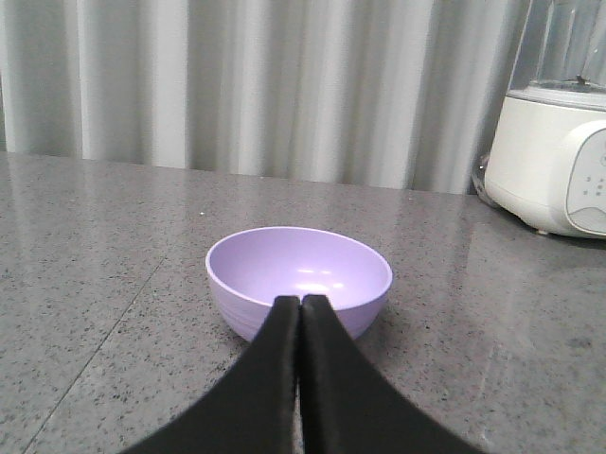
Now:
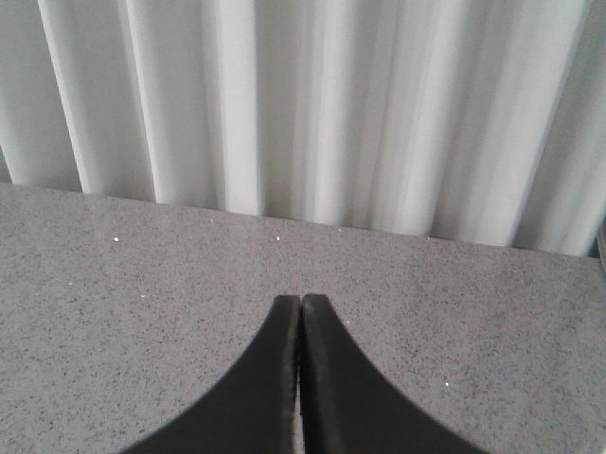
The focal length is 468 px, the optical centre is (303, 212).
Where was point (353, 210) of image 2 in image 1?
[273, 163]
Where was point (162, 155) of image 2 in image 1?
[93, 113]
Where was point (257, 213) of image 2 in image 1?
[184, 168]
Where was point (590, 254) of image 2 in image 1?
[469, 193]
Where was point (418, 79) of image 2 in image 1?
[323, 41]
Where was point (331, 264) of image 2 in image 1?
[255, 194]
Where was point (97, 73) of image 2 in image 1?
[36, 36]
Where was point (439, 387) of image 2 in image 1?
hidden
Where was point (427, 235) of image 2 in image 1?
[337, 182]
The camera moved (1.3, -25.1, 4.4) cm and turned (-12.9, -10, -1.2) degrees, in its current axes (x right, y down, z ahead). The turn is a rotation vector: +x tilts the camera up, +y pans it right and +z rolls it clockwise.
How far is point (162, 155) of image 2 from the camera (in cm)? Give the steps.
In image 1: (93, 113)
Lens distortion: small
Without the rotation = (93, 113) rotated by (12.9, 10, 1.2) degrees = (177, 2)
Shift in y = 2 − 155 = -153 px
Pixels from centre = 2 − 212 = -210 px
Depth = (focal length × move down − pixels from centre × move ahead) ÷ shift = (468 × (-25.1) − (-210) × 4.4) ÷ (-153) = (-11746.8 − (-924)) ÷ (-153) = -10822.8 ÷ (-153) = 70.7 cm
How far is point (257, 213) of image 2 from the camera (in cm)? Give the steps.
In image 1: (184, 168)
Lens distortion: small
Without the rotation = (184, 168) rotated by (12.9, 10, 1.2) degrees = (267, 58)
Shift in y = 58 − 213 = -155 px
Pixels from centre = 58 − 212 = -154 px
Depth = (focal length × move down − pixels from centre × move ahead) ÷ shift = (468 × (-25.1) − (-154) × 4.4) ÷ (-155) = (-11746.8 − (-677.6)) ÷ (-155) = -11069.2 ÷ (-155) = 71.4 cm
